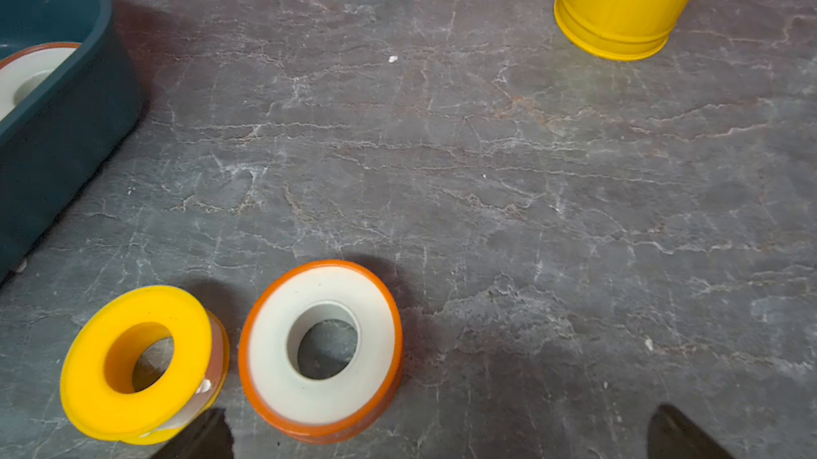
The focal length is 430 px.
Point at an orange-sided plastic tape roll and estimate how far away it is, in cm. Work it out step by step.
Position in the image: (319, 411)
Endpoints: (239, 352), (402, 352)
Size in pixels = 402 - 239 = 163 px
Actual size ~ 6.9 cm
Depth = focal length * actual size / size in pixels = 430 * 6.9 / 163 = 18.2 cm
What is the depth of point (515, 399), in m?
0.204
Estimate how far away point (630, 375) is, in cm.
21.2
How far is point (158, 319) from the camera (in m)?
0.189
